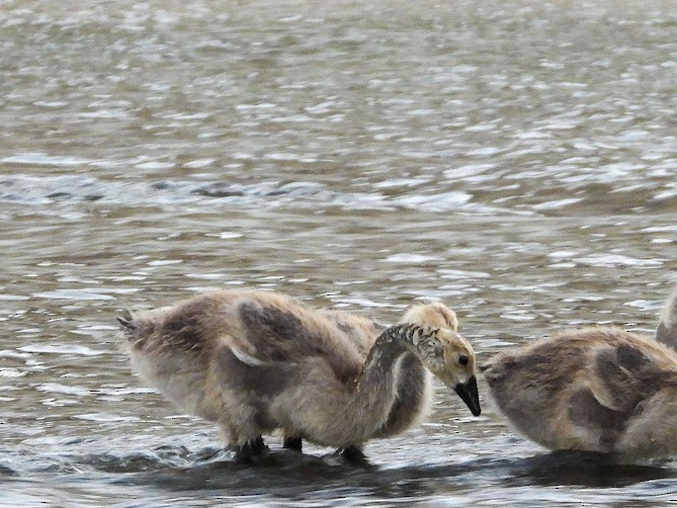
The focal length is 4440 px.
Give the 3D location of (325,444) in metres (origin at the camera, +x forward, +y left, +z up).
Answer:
(14.93, 0.04, -0.64)

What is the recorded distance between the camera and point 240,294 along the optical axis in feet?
50.7

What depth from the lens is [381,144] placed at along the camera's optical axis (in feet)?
95.6

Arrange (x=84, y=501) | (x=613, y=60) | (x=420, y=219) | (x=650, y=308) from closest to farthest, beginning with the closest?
(x=84, y=501)
(x=650, y=308)
(x=420, y=219)
(x=613, y=60)

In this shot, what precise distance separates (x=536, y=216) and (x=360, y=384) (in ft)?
32.4

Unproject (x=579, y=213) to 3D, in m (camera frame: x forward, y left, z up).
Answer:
(24.60, -1.33, 0.23)

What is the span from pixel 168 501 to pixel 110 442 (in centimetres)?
153

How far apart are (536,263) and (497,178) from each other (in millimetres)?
5328

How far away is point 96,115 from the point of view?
32033 millimetres

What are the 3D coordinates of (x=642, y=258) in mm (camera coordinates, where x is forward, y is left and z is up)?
(21753, -1488, -22)

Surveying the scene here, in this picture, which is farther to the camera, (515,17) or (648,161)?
(515,17)

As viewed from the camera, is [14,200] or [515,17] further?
[515,17]

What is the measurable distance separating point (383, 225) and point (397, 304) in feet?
13.4

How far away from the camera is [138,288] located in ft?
67.8

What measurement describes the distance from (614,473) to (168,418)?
2.23m

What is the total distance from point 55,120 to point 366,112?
7.26 feet

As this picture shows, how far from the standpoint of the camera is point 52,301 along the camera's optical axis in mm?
19973

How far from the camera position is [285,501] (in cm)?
1395

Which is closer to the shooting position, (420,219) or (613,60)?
(420,219)

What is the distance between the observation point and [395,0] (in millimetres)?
45468

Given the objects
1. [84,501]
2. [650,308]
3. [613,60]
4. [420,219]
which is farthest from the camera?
[613,60]

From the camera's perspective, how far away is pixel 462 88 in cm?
3366

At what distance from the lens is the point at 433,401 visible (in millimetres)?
15703
